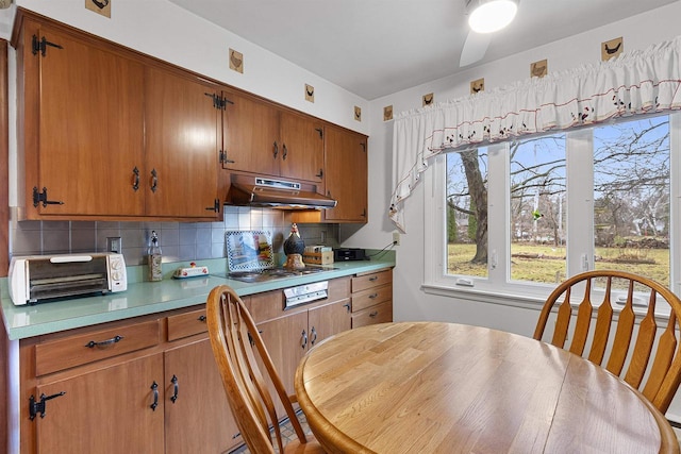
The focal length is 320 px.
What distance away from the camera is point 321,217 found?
2793 millimetres

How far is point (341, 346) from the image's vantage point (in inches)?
49.1

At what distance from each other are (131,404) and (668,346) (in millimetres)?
2019

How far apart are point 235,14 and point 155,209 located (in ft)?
4.11

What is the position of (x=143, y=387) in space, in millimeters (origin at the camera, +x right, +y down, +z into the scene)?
(-874, 712, 1419)

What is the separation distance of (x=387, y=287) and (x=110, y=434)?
2246 millimetres

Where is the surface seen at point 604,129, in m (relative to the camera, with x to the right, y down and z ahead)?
(1.75, -0.65, 2.12)

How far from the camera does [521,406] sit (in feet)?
2.72

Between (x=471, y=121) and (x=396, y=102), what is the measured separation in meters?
0.82

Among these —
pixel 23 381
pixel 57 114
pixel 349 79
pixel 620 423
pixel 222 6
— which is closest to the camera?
pixel 620 423

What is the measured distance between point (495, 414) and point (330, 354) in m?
0.56

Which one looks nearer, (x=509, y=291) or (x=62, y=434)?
(x=62, y=434)

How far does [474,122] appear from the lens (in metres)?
2.50

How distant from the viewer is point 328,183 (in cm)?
284

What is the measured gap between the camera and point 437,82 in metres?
2.77

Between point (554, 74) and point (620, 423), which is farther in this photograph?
point (554, 74)

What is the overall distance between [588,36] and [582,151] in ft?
2.42

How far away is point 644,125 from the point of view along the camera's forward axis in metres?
2.01

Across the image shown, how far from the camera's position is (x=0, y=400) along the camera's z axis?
161cm

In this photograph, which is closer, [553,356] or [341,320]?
[553,356]

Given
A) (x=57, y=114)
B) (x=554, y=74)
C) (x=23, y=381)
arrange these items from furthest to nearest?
(x=554, y=74)
(x=57, y=114)
(x=23, y=381)

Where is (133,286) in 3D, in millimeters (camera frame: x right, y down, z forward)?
(-1176, 339, 1820)

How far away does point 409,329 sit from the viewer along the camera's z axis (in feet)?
4.74
